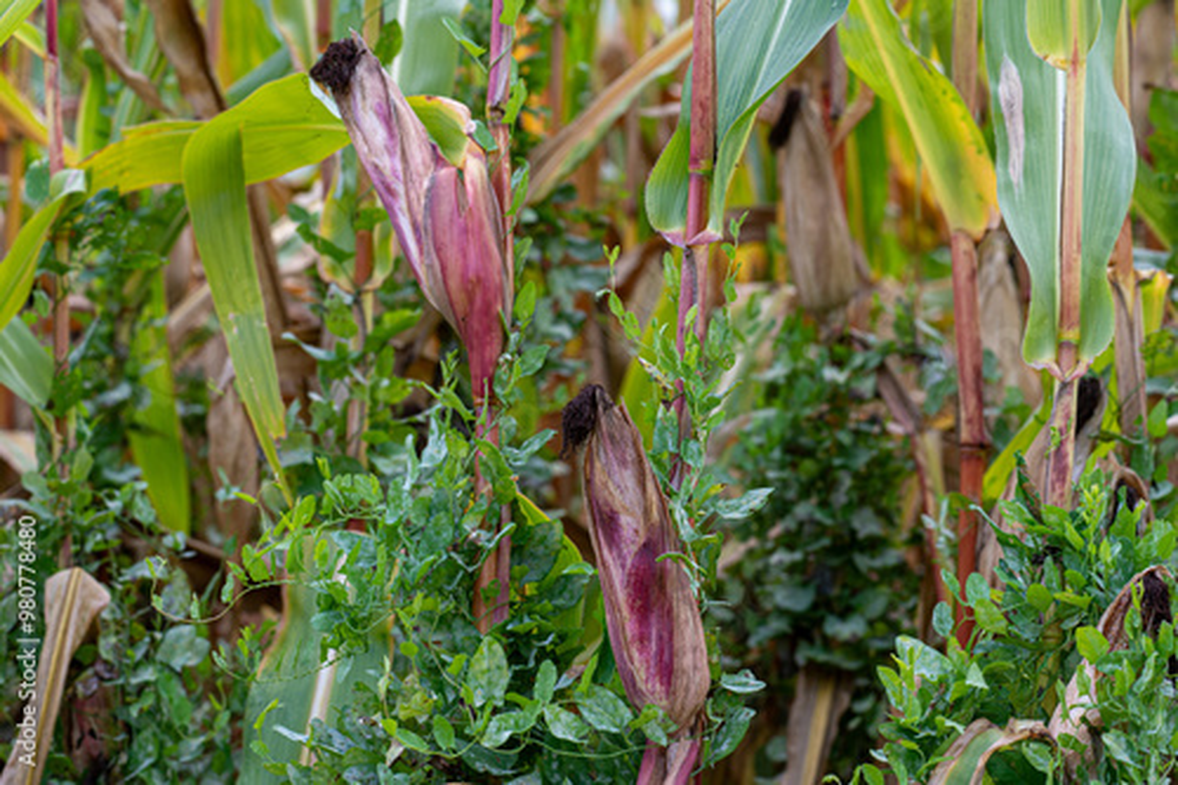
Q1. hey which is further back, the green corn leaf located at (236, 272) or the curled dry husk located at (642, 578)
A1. The green corn leaf

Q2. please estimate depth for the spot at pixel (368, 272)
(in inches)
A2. 51.9 inches

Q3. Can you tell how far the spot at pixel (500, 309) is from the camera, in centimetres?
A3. 96.6 centimetres

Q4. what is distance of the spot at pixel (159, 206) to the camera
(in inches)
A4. 62.9 inches

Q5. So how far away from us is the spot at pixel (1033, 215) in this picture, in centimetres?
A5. 104.7 centimetres

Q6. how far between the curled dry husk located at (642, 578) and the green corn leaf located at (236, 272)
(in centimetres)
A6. 46.8 centimetres

